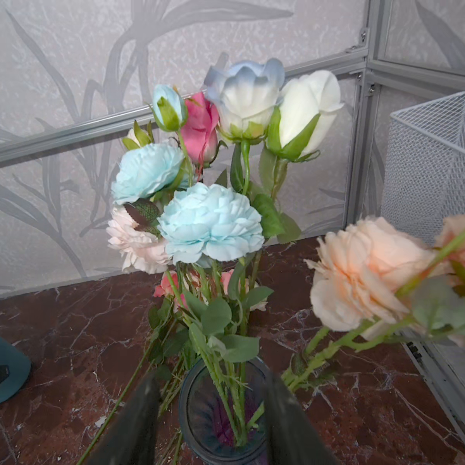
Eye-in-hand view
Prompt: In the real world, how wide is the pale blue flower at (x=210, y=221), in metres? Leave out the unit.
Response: 0.048

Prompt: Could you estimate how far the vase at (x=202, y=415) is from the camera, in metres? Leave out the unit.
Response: 0.278

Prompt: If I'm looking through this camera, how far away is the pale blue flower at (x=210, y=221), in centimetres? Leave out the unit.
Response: 17.8

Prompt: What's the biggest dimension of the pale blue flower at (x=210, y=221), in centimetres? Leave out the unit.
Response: 7.4

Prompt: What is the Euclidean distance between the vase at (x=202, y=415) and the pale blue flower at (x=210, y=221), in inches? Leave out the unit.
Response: 8.4

